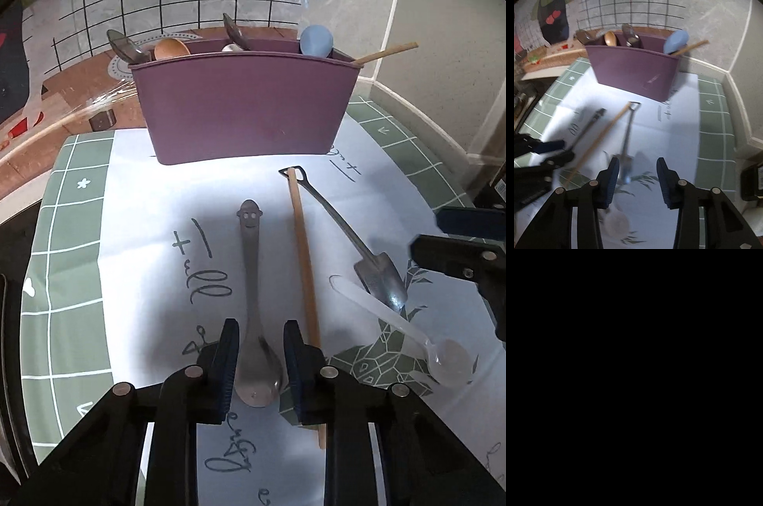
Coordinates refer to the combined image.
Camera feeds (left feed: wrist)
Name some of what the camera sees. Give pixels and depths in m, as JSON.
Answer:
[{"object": "smiley-handled spoon", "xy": [254, 294], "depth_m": 0.146}, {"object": "purple caddy", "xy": [244, 108], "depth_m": 0.170}]

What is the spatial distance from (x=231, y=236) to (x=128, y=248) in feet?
0.246

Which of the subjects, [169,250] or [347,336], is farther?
[169,250]

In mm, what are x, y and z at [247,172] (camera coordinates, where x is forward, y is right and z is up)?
(204, -5, 71)

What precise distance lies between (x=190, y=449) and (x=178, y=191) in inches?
7.11

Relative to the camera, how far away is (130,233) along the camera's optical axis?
16.2 cm

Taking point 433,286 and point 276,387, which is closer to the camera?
point 276,387

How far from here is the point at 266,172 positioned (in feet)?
0.673

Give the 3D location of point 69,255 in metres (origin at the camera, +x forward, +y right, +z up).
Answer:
(0.144, -0.140, 0.000)

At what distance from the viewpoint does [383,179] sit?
0.211m

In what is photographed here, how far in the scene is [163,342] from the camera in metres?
0.127

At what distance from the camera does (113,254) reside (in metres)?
0.152

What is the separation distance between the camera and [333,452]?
0.042 meters

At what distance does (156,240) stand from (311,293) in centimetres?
11.2

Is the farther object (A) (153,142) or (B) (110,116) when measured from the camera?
(B) (110,116)

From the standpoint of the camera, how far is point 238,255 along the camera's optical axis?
159 mm

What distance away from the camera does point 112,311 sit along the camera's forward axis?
133mm

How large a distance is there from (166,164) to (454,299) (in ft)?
0.937
